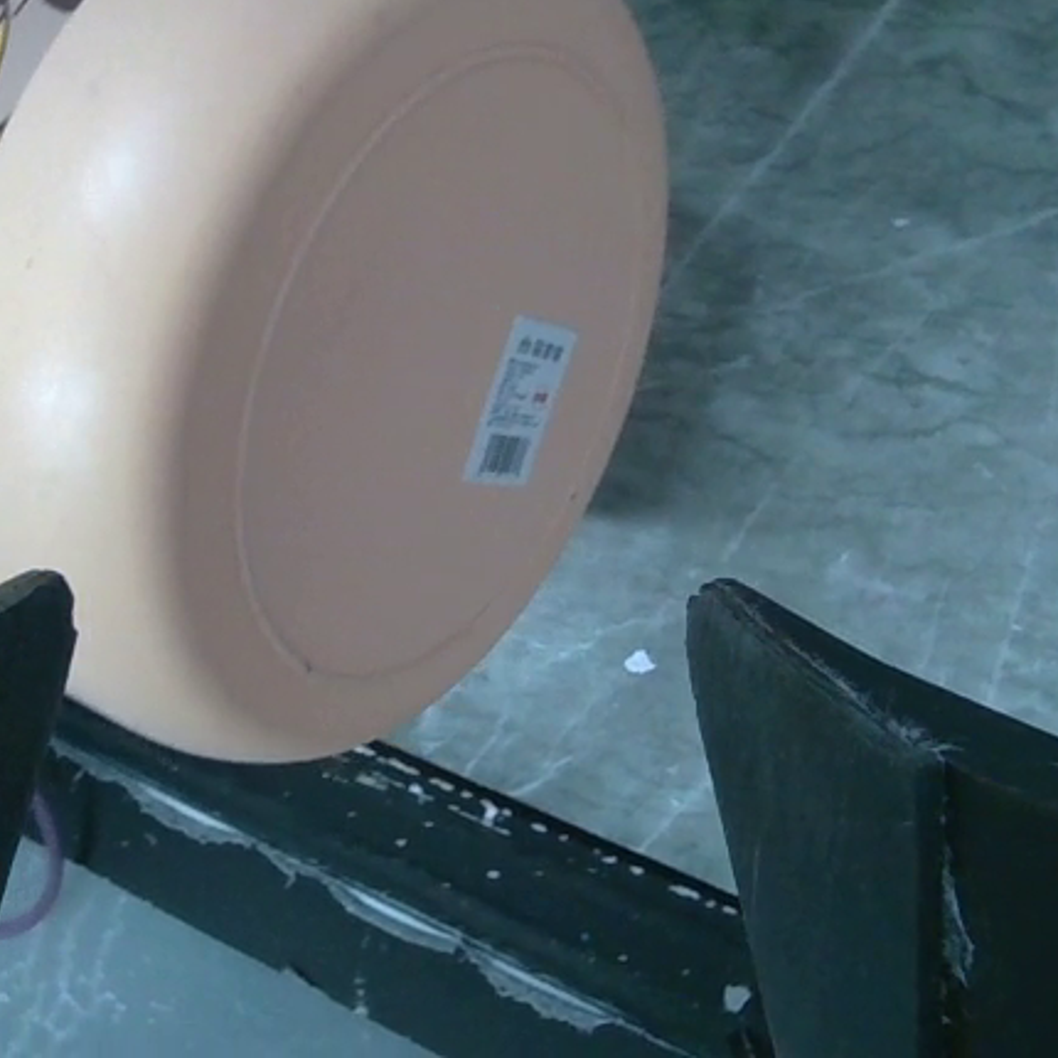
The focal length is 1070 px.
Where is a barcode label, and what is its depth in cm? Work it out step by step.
Location: (542, 343)
Edge pixels: (494, 482), (546, 323)
Size in pixels = √((546 − 494)² + (482 − 323)²) = 167 px
Physical size ≈ 3.9 cm
Distance from the camera = focal length × physical size / size in pixels = 1070 × 3.9 / 167 = 25.0 cm
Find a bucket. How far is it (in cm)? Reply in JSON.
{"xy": [92, 210], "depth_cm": 17.0}
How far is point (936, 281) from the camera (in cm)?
35.7
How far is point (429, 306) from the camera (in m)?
0.21
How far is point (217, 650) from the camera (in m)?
0.20
